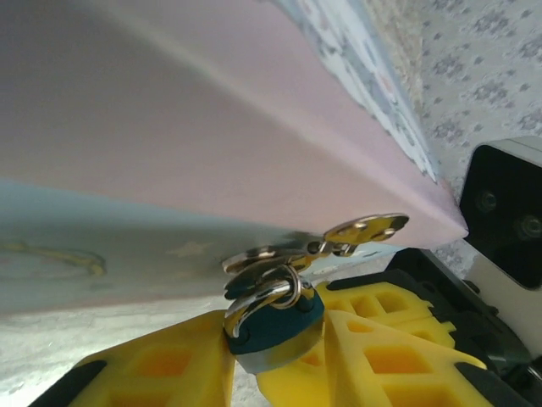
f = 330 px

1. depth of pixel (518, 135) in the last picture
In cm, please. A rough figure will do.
Its depth is about 55 cm.
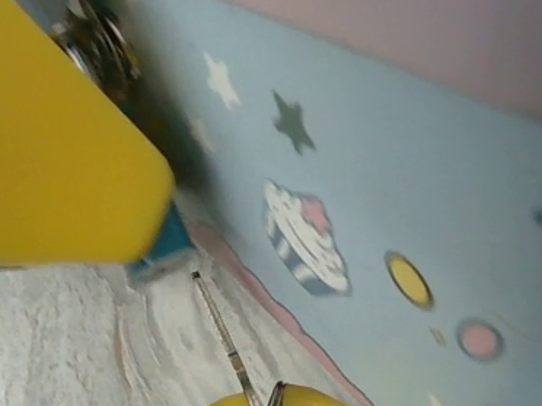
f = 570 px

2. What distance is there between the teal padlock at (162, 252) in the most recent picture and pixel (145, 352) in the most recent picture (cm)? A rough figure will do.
That's roughly 10 cm.
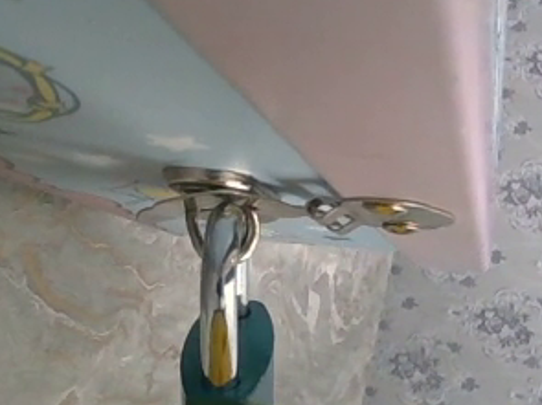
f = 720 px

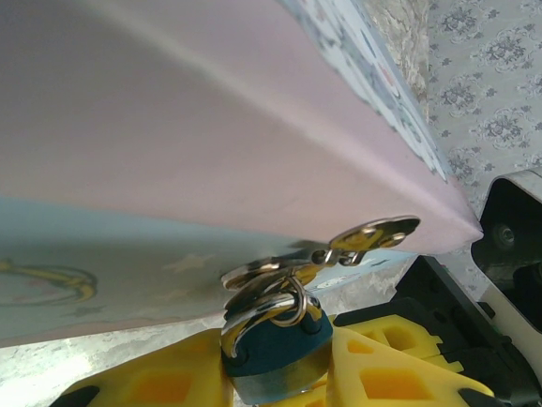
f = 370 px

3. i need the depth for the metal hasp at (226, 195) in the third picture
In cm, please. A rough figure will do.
I'd estimate 10 cm.
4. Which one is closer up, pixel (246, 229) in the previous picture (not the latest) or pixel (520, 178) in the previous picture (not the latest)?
It looks like pixel (246, 229) in the previous picture (not the latest) is nearer.
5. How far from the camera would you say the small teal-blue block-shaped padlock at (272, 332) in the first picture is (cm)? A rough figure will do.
Depth: 8 cm.
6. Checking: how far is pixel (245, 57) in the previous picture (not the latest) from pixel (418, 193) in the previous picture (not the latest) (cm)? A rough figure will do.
roughly 4 cm
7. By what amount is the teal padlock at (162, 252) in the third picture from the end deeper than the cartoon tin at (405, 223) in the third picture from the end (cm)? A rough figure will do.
About 3 cm further away.
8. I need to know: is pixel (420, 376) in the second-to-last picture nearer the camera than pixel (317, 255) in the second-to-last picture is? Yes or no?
No.
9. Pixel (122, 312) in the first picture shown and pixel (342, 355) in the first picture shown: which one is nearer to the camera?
I'd say pixel (342, 355) in the first picture shown.
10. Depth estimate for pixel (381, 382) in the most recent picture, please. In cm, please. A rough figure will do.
The depth is 7 cm.
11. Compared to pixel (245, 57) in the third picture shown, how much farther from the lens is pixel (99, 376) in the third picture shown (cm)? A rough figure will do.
by 13 cm
